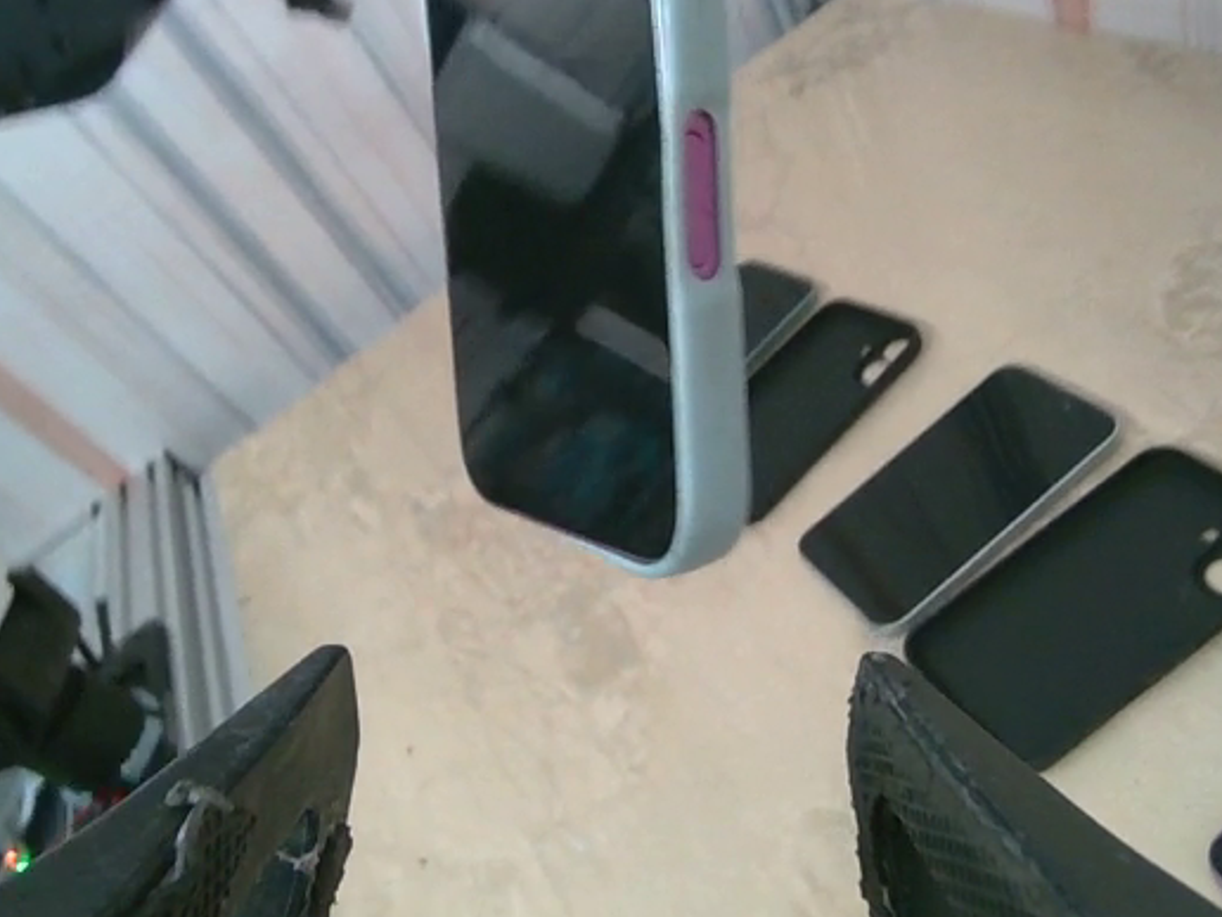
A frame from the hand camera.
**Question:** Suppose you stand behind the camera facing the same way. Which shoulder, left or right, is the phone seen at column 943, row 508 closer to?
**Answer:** right

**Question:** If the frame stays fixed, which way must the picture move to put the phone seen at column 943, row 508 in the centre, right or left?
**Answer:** left

